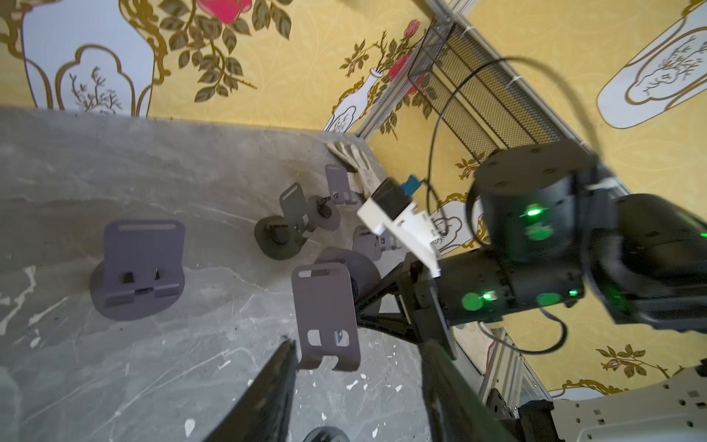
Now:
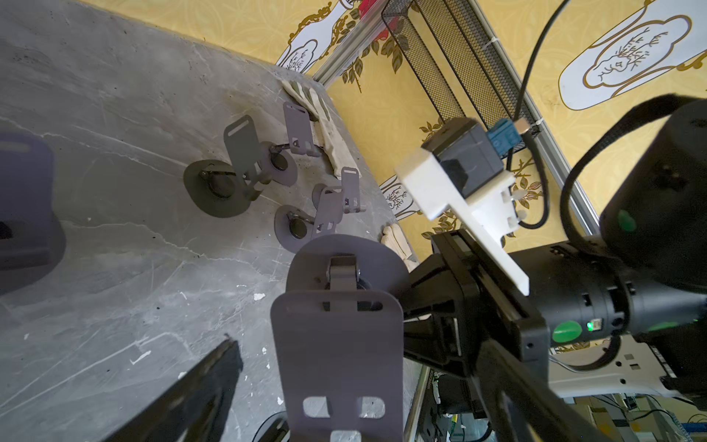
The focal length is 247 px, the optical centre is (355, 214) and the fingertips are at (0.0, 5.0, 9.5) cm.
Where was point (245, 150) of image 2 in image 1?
[295, 208]
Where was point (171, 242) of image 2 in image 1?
[245, 280]
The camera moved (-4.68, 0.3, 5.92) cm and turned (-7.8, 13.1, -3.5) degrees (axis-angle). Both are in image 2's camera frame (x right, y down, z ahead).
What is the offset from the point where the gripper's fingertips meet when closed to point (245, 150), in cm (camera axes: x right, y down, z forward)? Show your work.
Match in image 1: (295, 208)
Lens distortion: small, but non-square pixels can throw off triangulation
Estimated depth ≈ 29.3 cm
Right of the camera ≈ -13.0 cm
Down from the camera ≈ -7.1 cm
Offset = (right, down, depth) - fingertips = (-13.0, -7.1, 29.3) - (0.0, 5.0, 9.5) = (-13.0, -12.1, 19.8) cm
Between the fingers? no
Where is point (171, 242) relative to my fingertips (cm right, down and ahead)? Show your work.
Match in image 1: (245, 280)
Lens distortion: small
Corrected for the turn = (245, 280) rotated by (7.8, -13.1, 3.5) degrees = (169, 242)
Disparity in x = 169 - 171 = -2 px, too small to triangulate
Estimated depth ≈ 26.4 cm
Right of the camera ≈ -19.7 cm
Down from the camera ≈ 2.8 cm
Offset = (right, down, depth) - fingertips = (-19.7, 2.8, 26.4) - (0.0, 5.0, 9.5) = (-19.7, -2.2, 16.9) cm
Between the fingers? no
